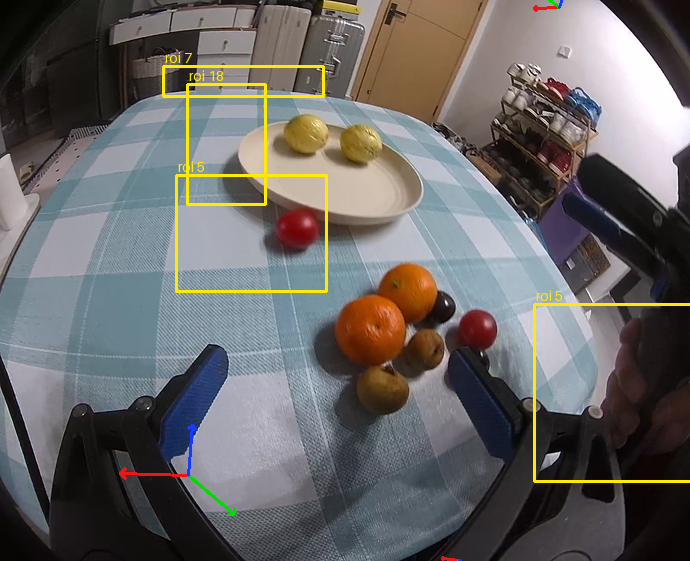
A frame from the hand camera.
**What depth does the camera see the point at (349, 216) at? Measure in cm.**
22.8 cm

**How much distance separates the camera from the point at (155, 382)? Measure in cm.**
12.8 cm

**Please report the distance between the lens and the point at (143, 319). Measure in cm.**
14.9 cm

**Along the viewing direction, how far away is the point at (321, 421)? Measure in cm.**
14.5 cm

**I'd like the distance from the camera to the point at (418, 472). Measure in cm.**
13.3 cm

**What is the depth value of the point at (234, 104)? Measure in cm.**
42.8 cm

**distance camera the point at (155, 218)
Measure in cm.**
20.7 cm

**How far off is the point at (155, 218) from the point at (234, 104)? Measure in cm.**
36.2 cm

